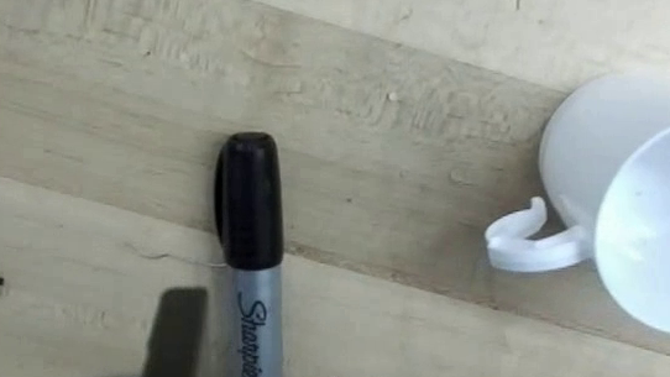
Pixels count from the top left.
What distance is the marker at (254, 289) from the camera at in centimetres? Answer: 34.5 cm
